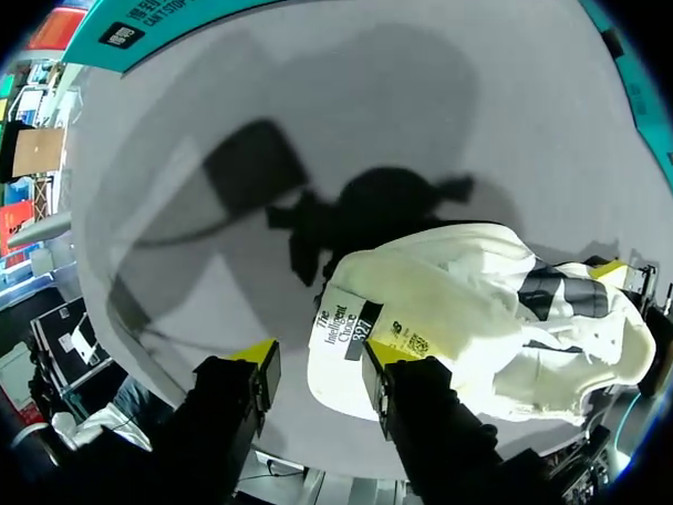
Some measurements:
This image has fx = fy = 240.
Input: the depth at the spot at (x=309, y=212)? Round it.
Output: About 7 inches.
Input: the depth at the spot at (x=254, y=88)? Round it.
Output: About 6 inches.
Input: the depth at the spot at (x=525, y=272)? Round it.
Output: About 5 inches.
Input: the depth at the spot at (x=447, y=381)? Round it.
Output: About 3 inches.
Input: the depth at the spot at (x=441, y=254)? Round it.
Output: About 6 inches.
